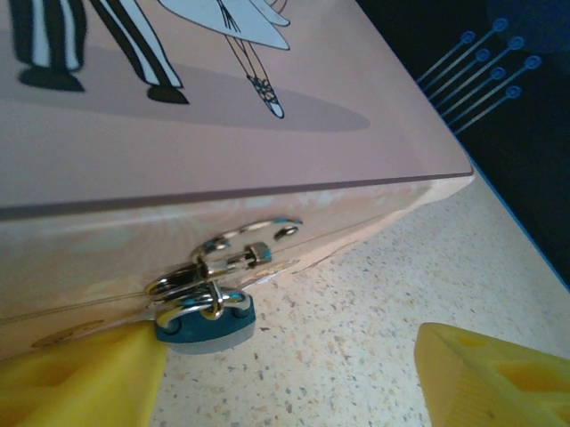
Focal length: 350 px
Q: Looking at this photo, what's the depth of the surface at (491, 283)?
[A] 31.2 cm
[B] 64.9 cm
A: A
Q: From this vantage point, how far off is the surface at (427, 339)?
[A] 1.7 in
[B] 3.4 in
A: B
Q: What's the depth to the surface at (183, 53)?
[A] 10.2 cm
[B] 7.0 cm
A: B
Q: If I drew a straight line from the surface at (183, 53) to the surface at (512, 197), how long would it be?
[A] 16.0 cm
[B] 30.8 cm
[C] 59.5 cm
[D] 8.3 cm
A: C
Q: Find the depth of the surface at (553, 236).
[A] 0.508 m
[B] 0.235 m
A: A
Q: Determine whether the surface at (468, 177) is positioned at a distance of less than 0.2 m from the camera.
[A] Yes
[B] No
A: A
